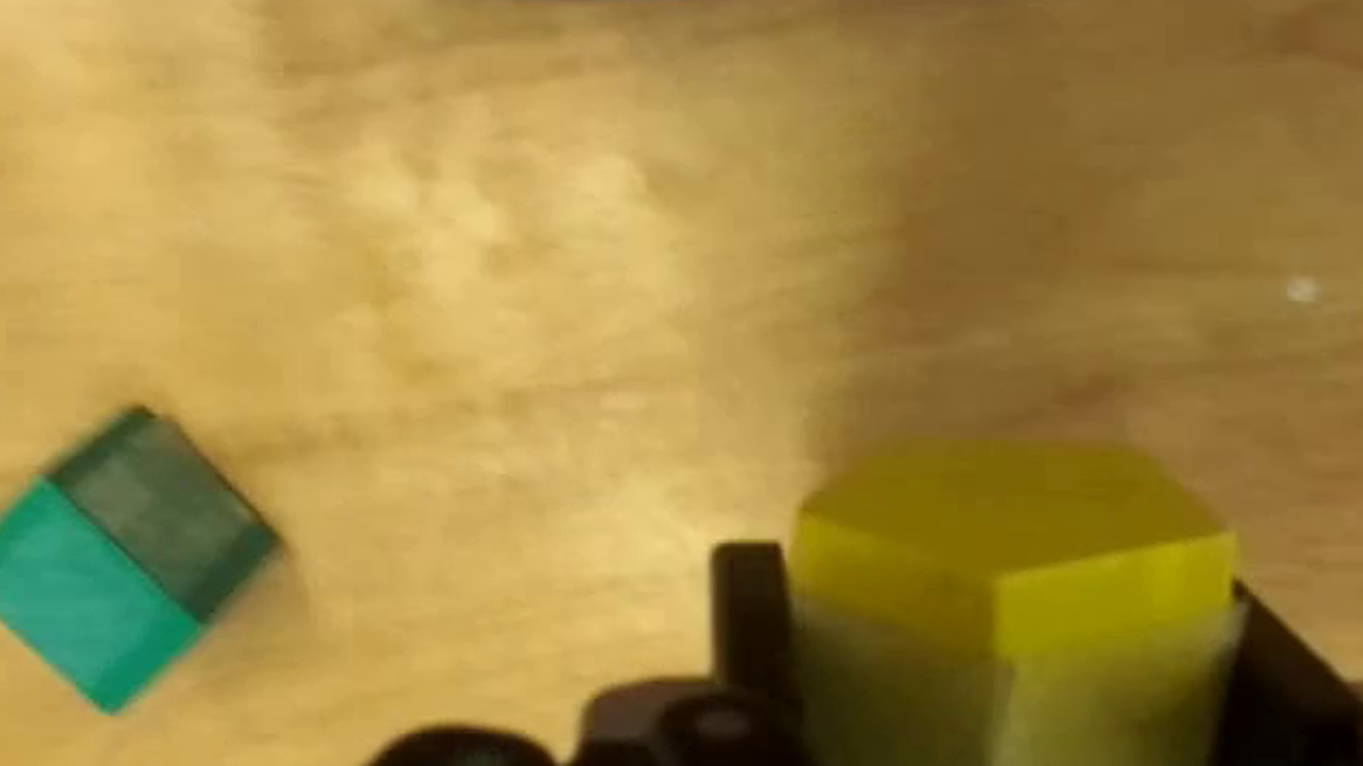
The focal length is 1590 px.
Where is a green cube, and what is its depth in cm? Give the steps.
Pixel: (107, 565)
Opposite edges: (31, 646), (211, 465)
Span in the image = √((211 - 31)² + (646 - 465)²) = 255 px
True span ≈ 4.6 cm
Distance = focal length · true span / span in the image = 1590 · 4.6 / 255 = 28.7 cm
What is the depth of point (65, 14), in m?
0.270
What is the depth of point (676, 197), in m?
0.273
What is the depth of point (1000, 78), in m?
0.261
